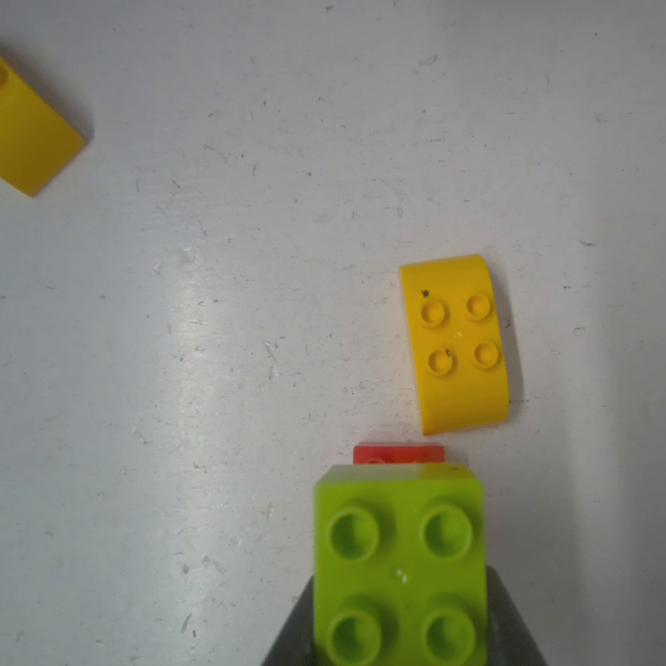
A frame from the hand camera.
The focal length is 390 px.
[request] From the end effector's own viewpoint, up or down to point at the top green brick near (398,531)? Tell me briefly.
[reply] Shift up, then it points at the top green brick near (398,531).
